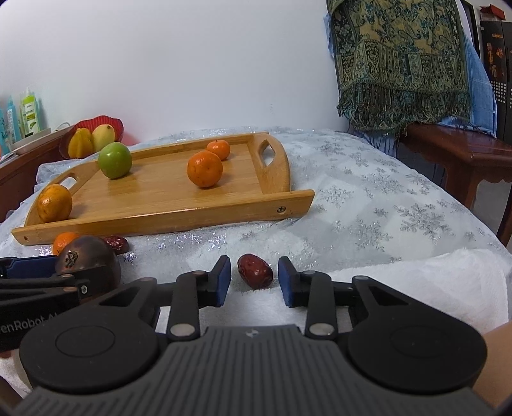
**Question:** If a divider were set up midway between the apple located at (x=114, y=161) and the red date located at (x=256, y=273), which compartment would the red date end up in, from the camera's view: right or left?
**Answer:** right

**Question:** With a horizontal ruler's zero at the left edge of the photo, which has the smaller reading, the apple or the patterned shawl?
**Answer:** the apple

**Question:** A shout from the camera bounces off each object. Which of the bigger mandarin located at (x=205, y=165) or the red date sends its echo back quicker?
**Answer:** the red date

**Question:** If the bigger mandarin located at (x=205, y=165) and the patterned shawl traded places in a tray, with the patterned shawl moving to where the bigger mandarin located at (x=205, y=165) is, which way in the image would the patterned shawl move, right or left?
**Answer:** left

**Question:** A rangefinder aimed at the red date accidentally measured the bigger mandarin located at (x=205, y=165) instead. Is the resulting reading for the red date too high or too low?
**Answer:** too high

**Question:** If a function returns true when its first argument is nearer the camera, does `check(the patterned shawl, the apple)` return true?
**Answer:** no

